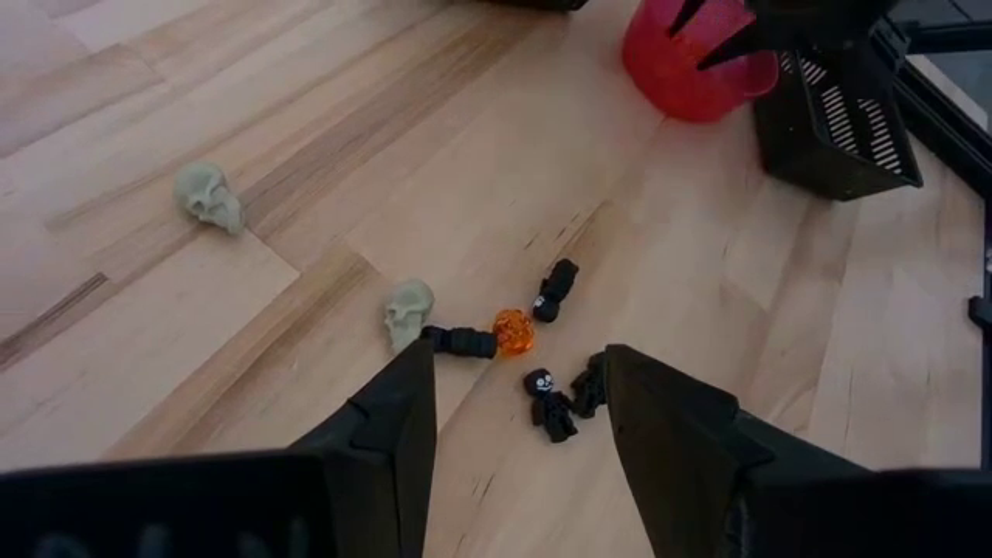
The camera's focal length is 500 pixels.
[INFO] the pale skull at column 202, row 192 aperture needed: 1.9 cm
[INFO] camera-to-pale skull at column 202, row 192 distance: 20.6 cm
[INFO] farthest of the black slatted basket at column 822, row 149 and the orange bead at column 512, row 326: The black slatted basket
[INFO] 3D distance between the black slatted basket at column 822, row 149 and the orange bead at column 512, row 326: 27.6 cm
